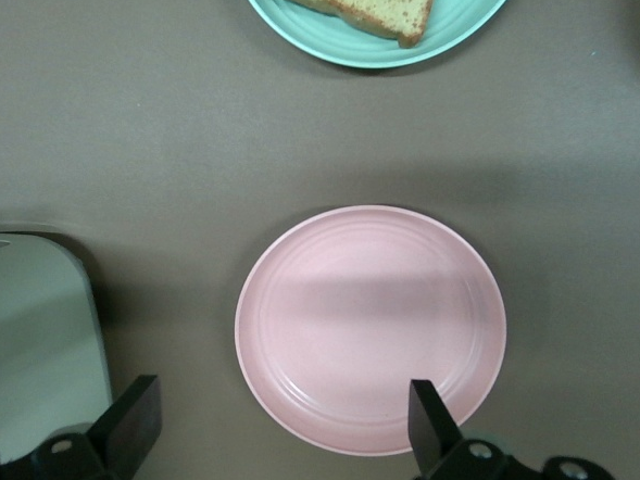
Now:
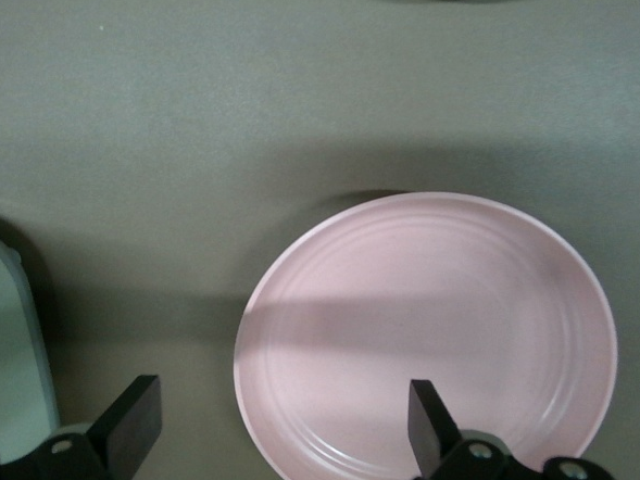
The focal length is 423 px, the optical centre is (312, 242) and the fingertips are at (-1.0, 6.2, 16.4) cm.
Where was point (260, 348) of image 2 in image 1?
[254, 324]
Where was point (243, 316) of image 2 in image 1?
[239, 301]
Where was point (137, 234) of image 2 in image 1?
[164, 244]
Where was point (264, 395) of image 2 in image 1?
[258, 359]
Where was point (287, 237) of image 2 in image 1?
[270, 242]
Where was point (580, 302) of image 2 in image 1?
[479, 282]
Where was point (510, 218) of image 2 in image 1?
[426, 224]
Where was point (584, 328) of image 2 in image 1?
[484, 302]
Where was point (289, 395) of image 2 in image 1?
[277, 358]
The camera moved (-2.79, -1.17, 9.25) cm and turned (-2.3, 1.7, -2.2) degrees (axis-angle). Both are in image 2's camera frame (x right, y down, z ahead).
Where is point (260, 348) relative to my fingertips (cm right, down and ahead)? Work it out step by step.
Match in image 1: (254, 324)
Lens distortion: small
Corrected for the turn = (254, 324) rotated by (2.3, -1.7, 2.2) degrees = (239, 304)
Parallax in y = 304 - 348 = -44 px
Pixels from centre = 304 - 242 = 62 px
Depth = (focal length · move down - pixels from centre · move ahead) / parallax = (423 · (-1.17) - 62 · 9.25) / (-44) = (-494.91 - 573.5) / (-44) = -1068.41 / (-44) = 24.3 cm
Right of the camera = (x - centre x) · depth / focal length = (260 - 312) · 24.3 / 423 = -3.0 cm
Down from the camera = (y - centre y) · depth / focal length = (348 - 242) · 24.3 / 423 = 6.1 cm
From the fingertips = (right, down, depth) - fingertips = (-3.0, 6.1, 24.3) - (-1.0, 6.2, 16.4) = (-2.0, -0.1, 7.9) cm
Would closing now pinch that exact spot? no
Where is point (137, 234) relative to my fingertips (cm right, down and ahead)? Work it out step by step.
Match in image 1: (164, 244)
Lens distortion: small, but there's too little parallax to triangulate reliably
Estimated depth ≈ 23.3 cm
Right of the camera = (x - centre x) · depth / focal length = (137 - 312) · 23.3 / 423 = -9.6 cm
Down from the camera = (y - centre y) · depth / focal length = (234 - 242) · 23.3 / 423 = -0.4 cm
From the fingertips = (right, down, depth) - fingertips = (-9.6, -0.4, 23.3) - (-1.0, 6.2, 16.4) = (-8.6, -6.6, 6.9) cm
Would closing now pinch that exact spot? no
